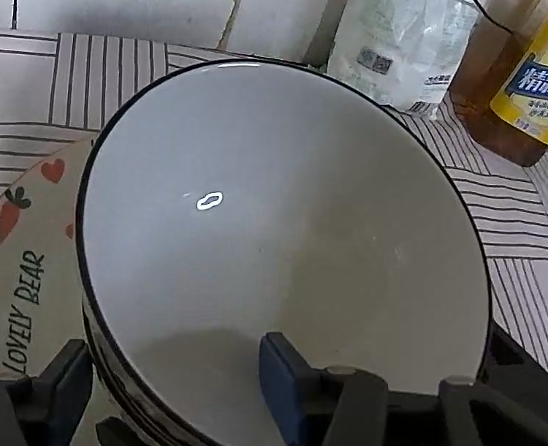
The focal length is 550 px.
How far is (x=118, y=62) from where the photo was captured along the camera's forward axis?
1.088ft

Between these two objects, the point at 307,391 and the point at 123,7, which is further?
the point at 123,7

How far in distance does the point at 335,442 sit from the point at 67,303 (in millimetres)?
159

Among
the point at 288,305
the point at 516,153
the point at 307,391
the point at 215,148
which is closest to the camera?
the point at 307,391

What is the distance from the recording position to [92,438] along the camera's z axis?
0.589ft

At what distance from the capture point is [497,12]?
1.348 ft

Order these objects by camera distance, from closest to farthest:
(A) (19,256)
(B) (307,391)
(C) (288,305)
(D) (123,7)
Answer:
(B) (307,391) < (C) (288,305) < (A) (19,256) < (D) (123,7)

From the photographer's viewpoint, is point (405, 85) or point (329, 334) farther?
point (405, 85)

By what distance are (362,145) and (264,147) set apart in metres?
0.032

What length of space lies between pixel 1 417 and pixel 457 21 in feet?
1.198

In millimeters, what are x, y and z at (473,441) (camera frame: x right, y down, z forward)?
(33, 34, 77)

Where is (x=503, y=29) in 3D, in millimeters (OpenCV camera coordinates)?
(205, -163, 423)

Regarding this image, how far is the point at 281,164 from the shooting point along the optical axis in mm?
169

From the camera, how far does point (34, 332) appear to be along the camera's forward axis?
192 millimetres

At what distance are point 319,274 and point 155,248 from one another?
0.060 meters

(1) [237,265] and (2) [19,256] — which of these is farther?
(2) [19,256]

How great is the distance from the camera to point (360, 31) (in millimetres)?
352

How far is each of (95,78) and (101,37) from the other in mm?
42

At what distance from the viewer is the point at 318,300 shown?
0.180m

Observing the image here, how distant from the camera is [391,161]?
0.562 feet

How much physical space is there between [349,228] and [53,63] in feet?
0.756

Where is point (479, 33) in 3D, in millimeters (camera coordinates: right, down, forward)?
(183, -159, 427)

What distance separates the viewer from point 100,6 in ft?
1.097
